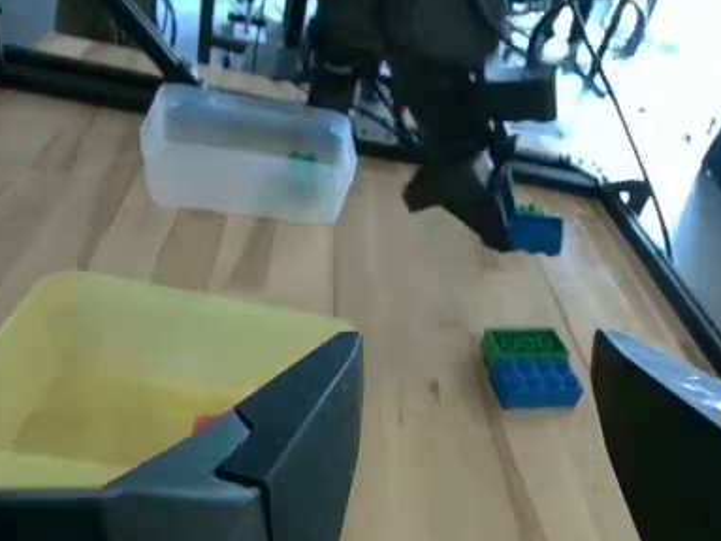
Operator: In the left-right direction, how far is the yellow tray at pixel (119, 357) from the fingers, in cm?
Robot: left by 20.6 centimetres
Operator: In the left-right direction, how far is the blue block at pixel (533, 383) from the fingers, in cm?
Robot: right by 6.1 centimetres
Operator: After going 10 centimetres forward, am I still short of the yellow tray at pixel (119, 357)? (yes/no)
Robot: yes
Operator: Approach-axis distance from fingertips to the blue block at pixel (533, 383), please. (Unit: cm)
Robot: about 29.5 centimetres
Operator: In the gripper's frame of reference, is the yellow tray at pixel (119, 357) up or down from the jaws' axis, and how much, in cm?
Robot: down by 13.3 centimetres
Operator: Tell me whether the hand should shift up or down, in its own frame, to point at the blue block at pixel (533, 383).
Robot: down
